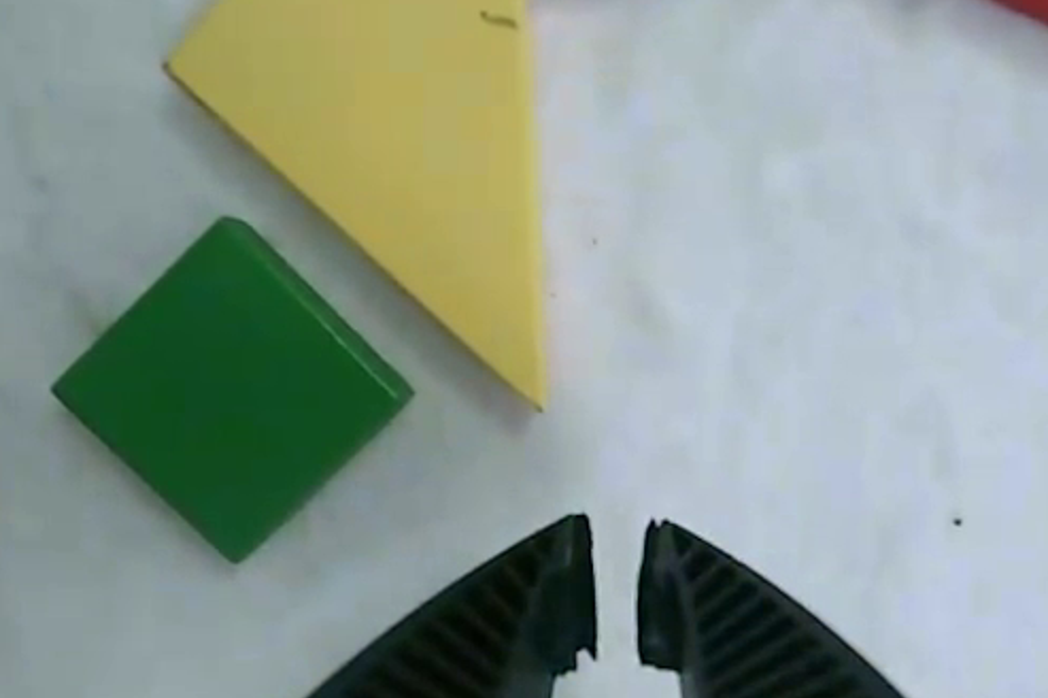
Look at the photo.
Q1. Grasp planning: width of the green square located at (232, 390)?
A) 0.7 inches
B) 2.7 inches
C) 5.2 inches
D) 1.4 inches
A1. D

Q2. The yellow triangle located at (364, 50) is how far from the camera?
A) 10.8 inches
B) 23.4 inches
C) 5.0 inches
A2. C

